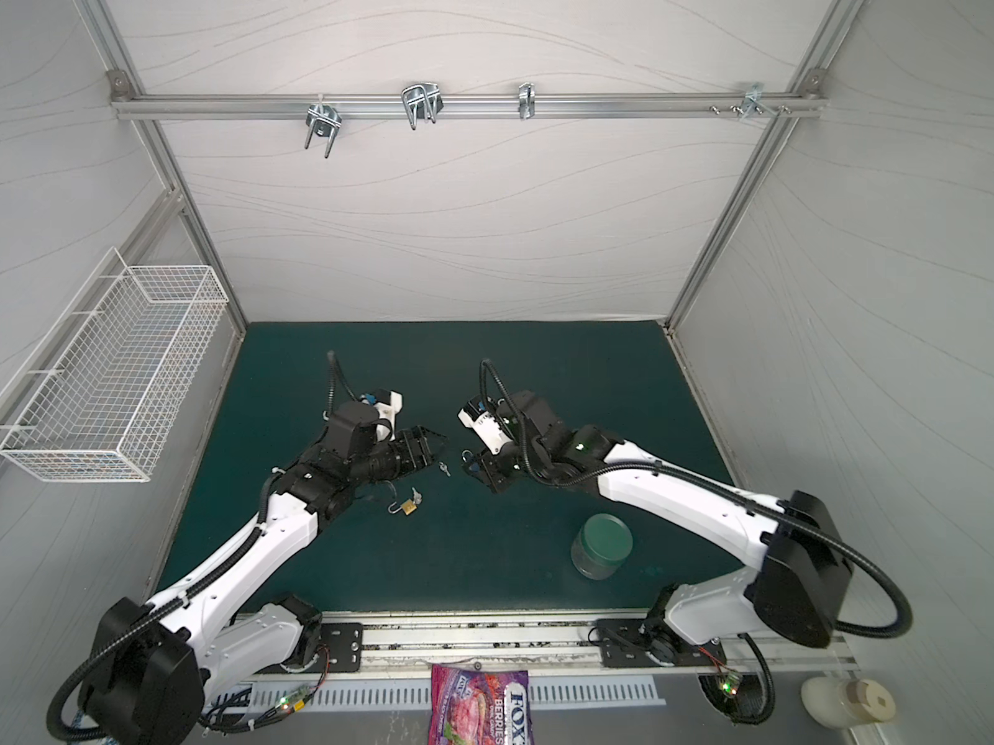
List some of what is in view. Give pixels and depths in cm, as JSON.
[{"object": "brass padlock with key", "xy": [408, 506], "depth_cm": 90.4}, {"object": "purple candy bag", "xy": [456, 693], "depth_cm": 69.1}, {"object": "white wire basket", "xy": [100, 402], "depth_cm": 69.1}, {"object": "aluminium base rail", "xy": [533, 645], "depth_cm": 76.8}, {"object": "white slotted cable duct", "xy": [323, 695], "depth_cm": 71.4}]
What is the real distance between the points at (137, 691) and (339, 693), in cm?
39.3
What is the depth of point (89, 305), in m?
0.709
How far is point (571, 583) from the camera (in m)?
0.832
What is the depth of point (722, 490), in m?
0.488
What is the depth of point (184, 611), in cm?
42.3
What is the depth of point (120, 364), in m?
0.734
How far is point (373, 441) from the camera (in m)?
0.635
